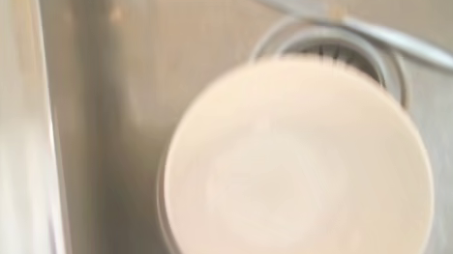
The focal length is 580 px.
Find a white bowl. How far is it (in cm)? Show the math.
Pixel: (298, 180)
Edges: (163, 168), (430, 219)
Size in pixels = √((430 − 163)² + (219 − 168)²) = 272 px
Actual size ≈ 14.2 cm
Distance = focal length × actual size / size in pixels = 580 × 14.2 / 272 = 30.3 cm
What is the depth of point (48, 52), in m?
0.220
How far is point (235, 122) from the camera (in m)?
0.316
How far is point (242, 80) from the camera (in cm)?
30.0
